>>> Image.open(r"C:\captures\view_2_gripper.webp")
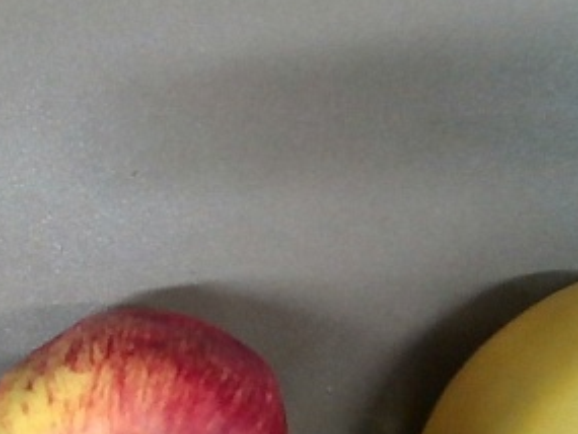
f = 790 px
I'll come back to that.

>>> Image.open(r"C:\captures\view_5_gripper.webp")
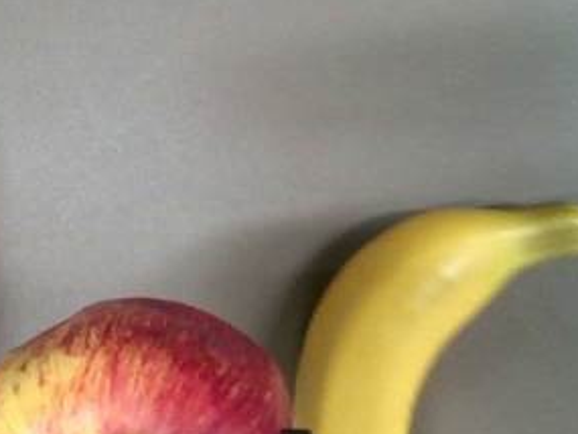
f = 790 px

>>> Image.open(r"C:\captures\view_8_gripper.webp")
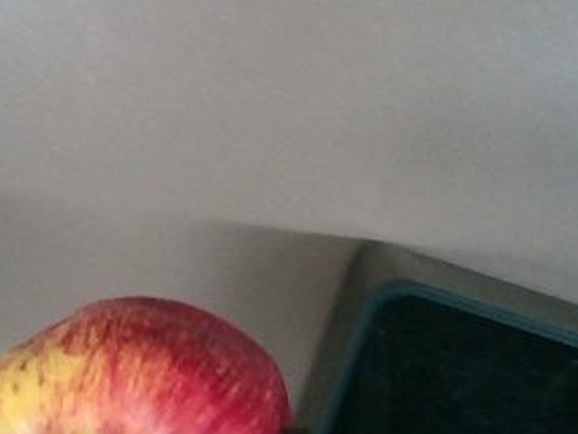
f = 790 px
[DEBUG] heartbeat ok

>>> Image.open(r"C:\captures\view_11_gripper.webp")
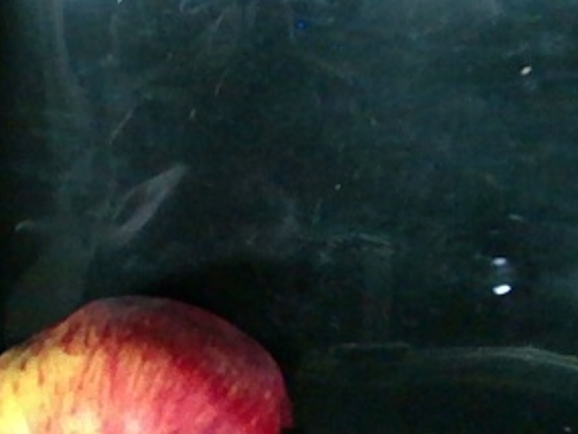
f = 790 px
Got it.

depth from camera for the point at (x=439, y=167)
7.1 inches
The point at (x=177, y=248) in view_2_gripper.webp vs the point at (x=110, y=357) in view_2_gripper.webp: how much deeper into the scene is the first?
2.1 inches
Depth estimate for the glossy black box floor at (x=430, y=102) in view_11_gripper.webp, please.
6.9 inches
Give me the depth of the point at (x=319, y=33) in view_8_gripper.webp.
12.8 inches
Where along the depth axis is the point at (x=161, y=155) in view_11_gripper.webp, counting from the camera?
7.2 inches
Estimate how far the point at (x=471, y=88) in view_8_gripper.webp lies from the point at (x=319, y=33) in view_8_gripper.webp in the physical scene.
2.6 inches
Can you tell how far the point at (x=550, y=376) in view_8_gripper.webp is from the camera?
13.9 inches
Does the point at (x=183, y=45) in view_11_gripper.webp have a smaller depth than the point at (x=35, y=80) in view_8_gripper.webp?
Yes
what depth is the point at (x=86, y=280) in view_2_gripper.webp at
7.7 inches
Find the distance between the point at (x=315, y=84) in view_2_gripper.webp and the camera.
7.7 inches
